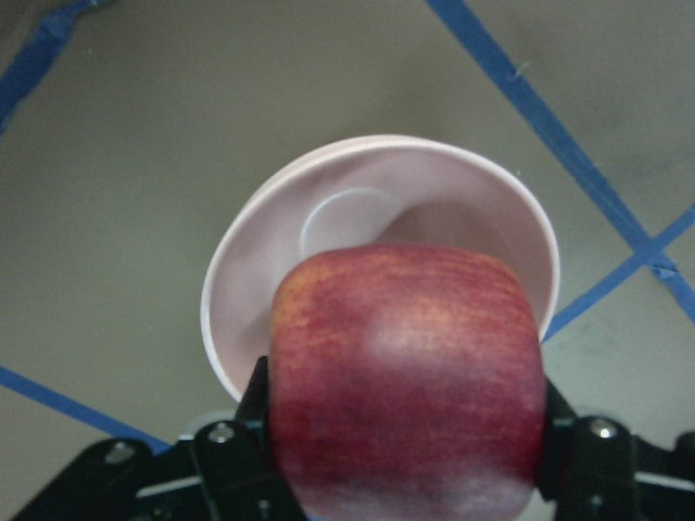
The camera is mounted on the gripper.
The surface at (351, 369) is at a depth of 11.5 cm.
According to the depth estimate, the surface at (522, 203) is 18.7 cm from the camera.
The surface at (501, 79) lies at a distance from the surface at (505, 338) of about 10.0 cm.
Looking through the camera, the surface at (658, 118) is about 18.9 cm away.
